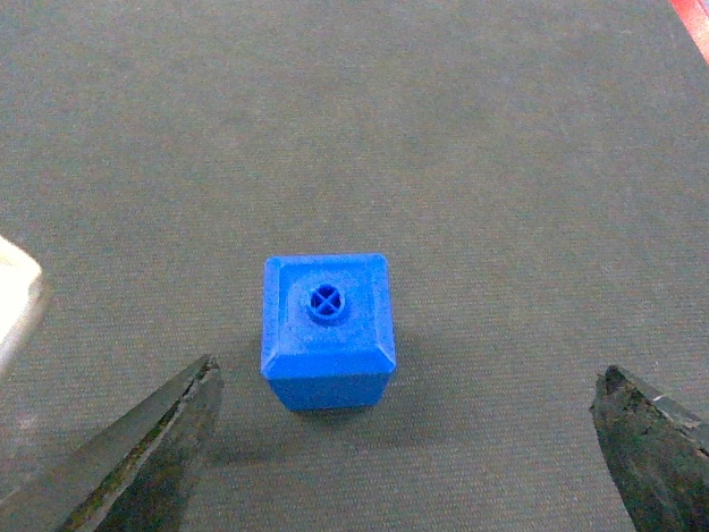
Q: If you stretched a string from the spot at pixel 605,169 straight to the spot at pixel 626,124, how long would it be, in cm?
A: 4.8 centimeters
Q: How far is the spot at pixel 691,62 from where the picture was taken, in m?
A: 0.332 meters
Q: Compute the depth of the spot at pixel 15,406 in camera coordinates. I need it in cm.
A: 20.3 centimeters
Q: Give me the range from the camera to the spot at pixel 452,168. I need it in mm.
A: 275 millimeters
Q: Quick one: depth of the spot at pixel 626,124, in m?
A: 0.299 meters
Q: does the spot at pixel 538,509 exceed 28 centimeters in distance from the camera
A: Nope
